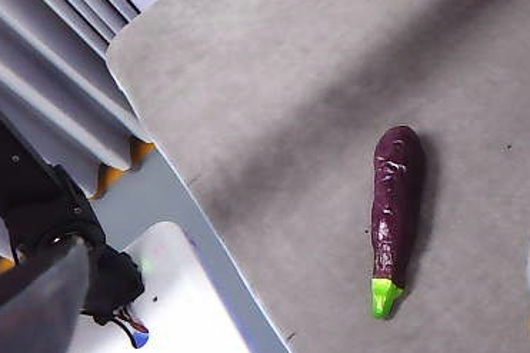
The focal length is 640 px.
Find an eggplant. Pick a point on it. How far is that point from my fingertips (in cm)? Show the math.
Where the fingertips would meet: pixel (322, 283), depth ≈ 12.3 cm
Eggplant: pixel (395, 209), depth ≈ 53.0 cm
Forward = object depth − fingertip depth = 53.0 − 12.3 = 40.7 cm
Right of the fingertips ≈ 6.3 cm
Down from the fingertips ≈ 3.7 cm
Distance = √(forward² + right² + down²) = √(40.7² + 6.3² + 3.7²) = 41.4 cm
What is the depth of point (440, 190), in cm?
55.6
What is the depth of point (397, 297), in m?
0.517
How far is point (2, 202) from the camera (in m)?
0.522
